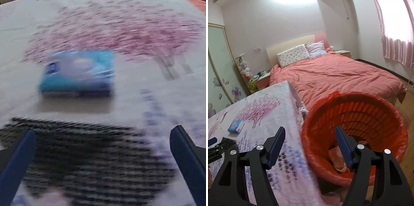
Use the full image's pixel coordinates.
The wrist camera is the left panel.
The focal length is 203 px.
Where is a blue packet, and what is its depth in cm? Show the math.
Pixel: (77, 78)
Edges: (43, 72), (113, 74)
Apparent size = √((113 − 43)² + (74 − 72)²) = 70 px
Physical size ≈ 6.8 cm
Depth = focal length × physical size / apparent size = 203 × 6.8 / 70 = 19.7 cm
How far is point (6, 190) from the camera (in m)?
0.07
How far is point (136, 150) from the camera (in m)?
0.15
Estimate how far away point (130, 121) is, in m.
0.17
